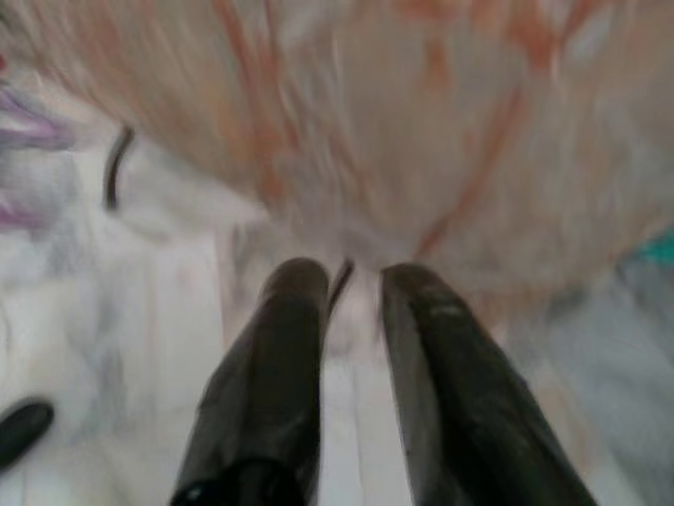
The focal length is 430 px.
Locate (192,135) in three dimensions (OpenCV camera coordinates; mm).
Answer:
(-194, -147, 566)

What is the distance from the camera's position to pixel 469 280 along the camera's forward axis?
0.52 meters

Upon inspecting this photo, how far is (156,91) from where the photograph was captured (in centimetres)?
53.3

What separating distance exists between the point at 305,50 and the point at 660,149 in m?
0.30

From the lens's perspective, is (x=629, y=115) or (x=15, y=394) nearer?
(x=629, y=115)

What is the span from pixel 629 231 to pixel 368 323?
521 mm

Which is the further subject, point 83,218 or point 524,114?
point 83,218

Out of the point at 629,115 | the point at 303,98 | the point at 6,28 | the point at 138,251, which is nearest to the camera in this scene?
the point at 629,115

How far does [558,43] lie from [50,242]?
2.760 feet

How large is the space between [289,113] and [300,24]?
100 millimetres

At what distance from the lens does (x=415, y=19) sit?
1.051 feet

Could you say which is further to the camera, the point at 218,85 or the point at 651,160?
the point at 218,85

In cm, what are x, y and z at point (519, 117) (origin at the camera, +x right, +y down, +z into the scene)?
(14.8, -10.2, 33.8)

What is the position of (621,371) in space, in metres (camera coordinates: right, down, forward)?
(0.596, 0.266, 0.871)

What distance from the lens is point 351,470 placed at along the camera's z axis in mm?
699

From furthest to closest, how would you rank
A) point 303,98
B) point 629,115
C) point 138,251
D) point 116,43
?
point 138,251, point 116,43, point 303,98, point 629,115

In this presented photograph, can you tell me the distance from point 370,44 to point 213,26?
0.561 feet

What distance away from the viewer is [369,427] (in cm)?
73.5

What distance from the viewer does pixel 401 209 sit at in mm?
481

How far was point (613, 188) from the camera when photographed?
344mm

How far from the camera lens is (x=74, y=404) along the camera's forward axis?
657mm

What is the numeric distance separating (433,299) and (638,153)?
32.6 cm

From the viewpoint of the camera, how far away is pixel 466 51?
1.049 ft
